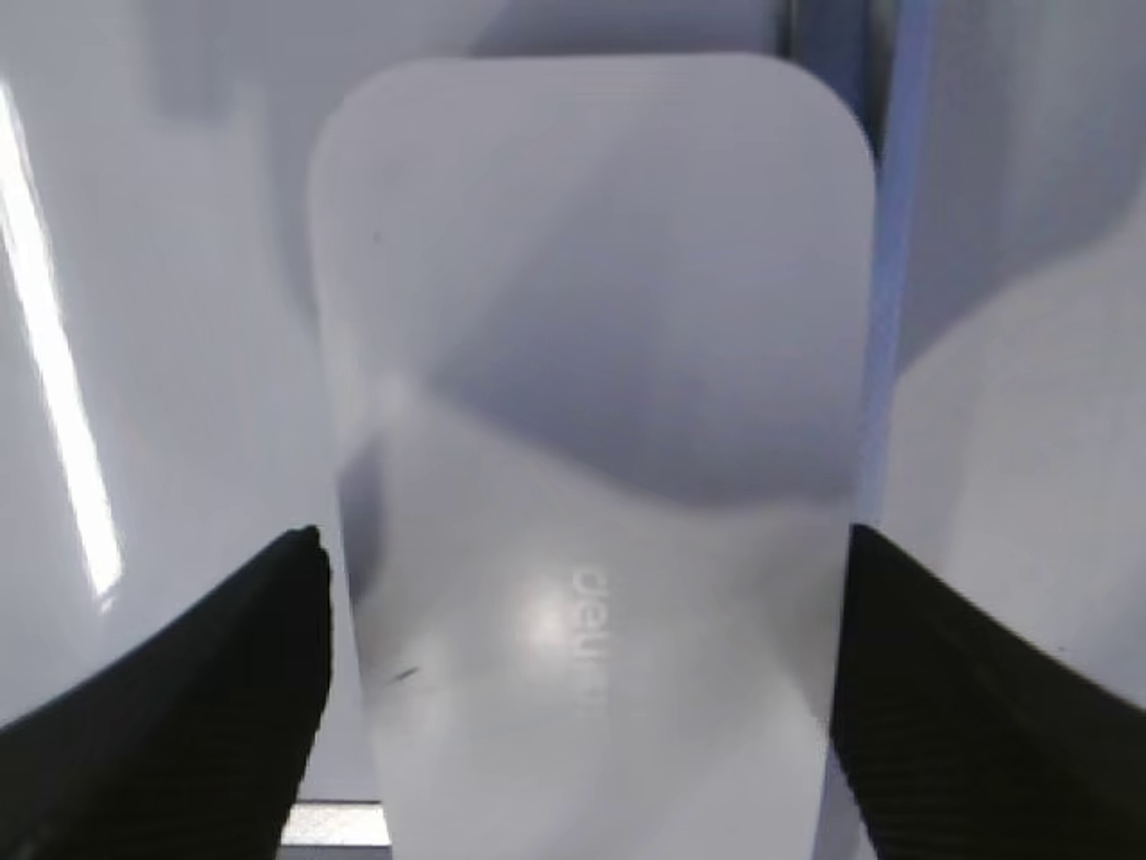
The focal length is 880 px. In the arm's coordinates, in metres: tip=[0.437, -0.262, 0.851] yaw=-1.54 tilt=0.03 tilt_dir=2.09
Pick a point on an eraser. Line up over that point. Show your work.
Eraser: pixel (591, 359)
Spot straight below the gripper: (568, 581)
Gap right in the image ≈ 0.002 m
Gap up in the image ≈ 0.035 m
Image right, in the arm's axes = (cos(yaw), sin(yaw)) = (cos(-1.54), sin(-1.54)) = (0.031, -1.000)
Image up, in the arm's axes = (-sin(yaw), cos(yaw)) = (1.000, 0.031)
Move = gap right × image right + gap up × image up = 0.002 × (0.031, -1.000) + 0.035 × (1.000, 0.031) = (0.035, -0.001) m
Goal = tip + move = (0.437, -0.262) + (0.035, -0.001) = (0.472, -0.263) m
Length of the move = √(0.035² + (-0.001)²) = 0.035 m
Lined up to begin with (within 0.02 m)? 0.035 ≥ 0.02, so no
